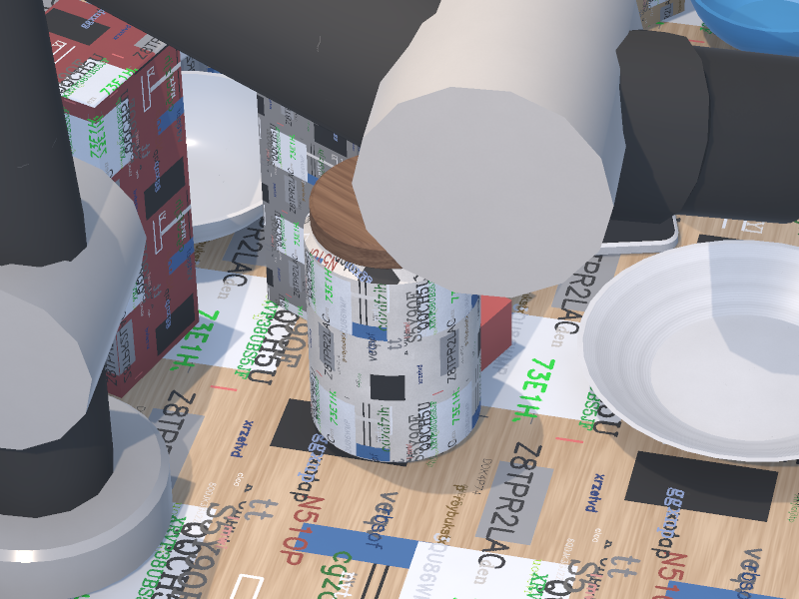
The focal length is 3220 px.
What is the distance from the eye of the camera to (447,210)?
3.985ft

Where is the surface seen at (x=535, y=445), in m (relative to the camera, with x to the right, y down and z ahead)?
(0.070, 0.075, 1.651)

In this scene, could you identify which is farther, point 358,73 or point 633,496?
point 633,496

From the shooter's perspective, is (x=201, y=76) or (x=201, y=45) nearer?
(x=201, y=45)

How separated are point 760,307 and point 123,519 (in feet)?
1.248

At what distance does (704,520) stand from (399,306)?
189 mm

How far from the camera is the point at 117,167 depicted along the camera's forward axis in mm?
1604

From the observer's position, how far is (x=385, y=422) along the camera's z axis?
1618mm

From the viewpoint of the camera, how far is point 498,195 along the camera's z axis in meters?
1.206

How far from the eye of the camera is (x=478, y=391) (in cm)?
164.9

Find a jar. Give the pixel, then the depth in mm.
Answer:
(383,339), 1584 mm

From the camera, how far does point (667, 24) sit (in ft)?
6.387

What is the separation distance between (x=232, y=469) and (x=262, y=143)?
173 millimetres

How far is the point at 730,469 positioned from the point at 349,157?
9.87 inches

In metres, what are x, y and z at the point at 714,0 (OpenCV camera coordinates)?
(0.190, -0.181, 1.943)

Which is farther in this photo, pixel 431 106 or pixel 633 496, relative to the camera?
pixel 633 496

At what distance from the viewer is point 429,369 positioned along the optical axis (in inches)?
63.01

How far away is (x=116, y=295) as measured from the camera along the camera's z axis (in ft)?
4.970
